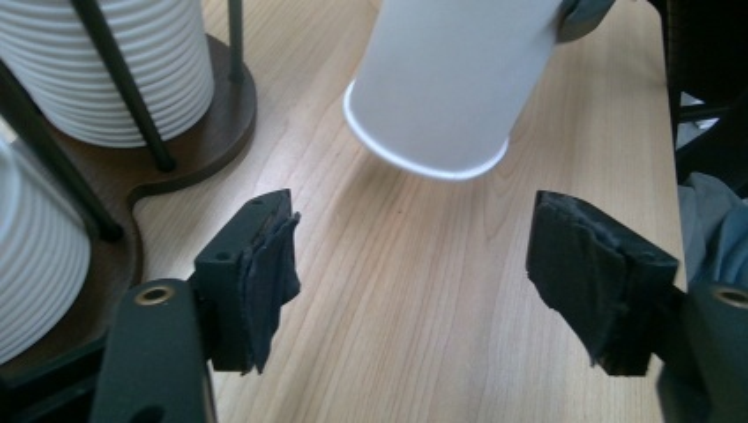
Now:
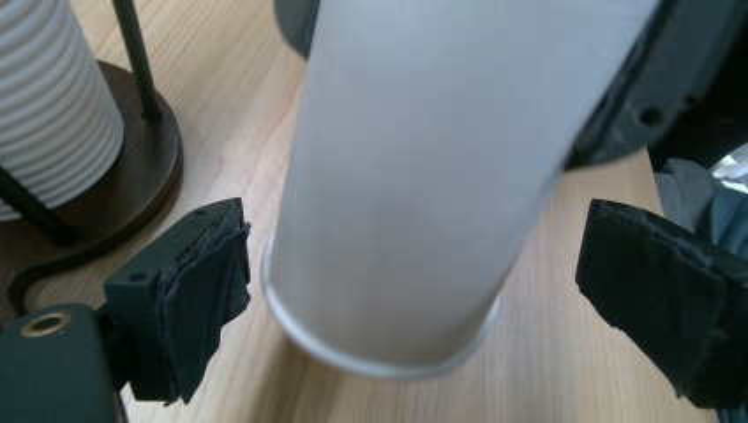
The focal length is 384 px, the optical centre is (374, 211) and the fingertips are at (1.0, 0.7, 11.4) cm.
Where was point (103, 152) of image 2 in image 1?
[200, 102]
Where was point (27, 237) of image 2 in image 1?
[142, 161]
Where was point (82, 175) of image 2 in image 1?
[186, 117]
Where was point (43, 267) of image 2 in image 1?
[149, 186]
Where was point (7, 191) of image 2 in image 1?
[143, 122]
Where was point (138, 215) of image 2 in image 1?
[220, 157]
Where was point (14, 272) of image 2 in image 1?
[130, 187]
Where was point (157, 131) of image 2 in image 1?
[240, 91]
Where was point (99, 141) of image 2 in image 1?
[199, 93]
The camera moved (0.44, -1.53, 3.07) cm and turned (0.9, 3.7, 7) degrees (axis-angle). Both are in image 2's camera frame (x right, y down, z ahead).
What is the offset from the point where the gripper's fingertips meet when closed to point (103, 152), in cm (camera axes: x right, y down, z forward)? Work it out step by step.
Match in image 1: (200, 102)
Lens distortion: small
Corrected for the turn = (200, 102) rotated by (-0.9, -3.7, -7) degrees = (158, 129)
Parallax in x = 158 - 103 = 55 px
Pixels from centre = 158 - 374 = -216 px
Depth = (focal length * move right - pixels from centre * move ahead) / parallax = (384 * 0.44 - (-216) * 3.07) / 55 = (168.96 - (-663.12)) / 55 = 832.08 / 55 = 15.1 cm
Right of the camera ~ -10.8 cm
Down from the camera ~ -2.4 cm
Offset = (right, down, depth) - fingertips = (-10.8, -2.4, 15.1) - (1.0, 0.7, 11.4) = (-11.8, -3.1, 3.7) cm
If I closed now, would that point be between the fingertips? no
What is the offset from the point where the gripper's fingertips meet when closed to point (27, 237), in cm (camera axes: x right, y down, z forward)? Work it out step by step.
Match in image 1: (142, 161)
Lens distortion: small
Corrected for the turn = (142, 161) rotated by (-0.9, -3.7, -7) degrees = (103, 196)
Parallax in x = 103 - 27 = 76 px
Pixels from centre = 103 - 374 = -271 px
Depth = (focal length * move right - pixels from centre * move ahead) / parallax = (384 * 0.44 - (-271) * 3.07) / 76 = (168.96 - (-831.97)) / 76 = 1000.93 / 76 = 13.2 cm
Right of the camera ~ -12.1 cm
Down from the camera ~ 0.9 cm
Offset = (right, down, depth) - fingertips = (-12.1, 0.9, 13.2) - (1.0, 0.7, 11.4) = (-13.1, 0.2, 1.8) cm
If I closed now, would that point be between the fingertips? no
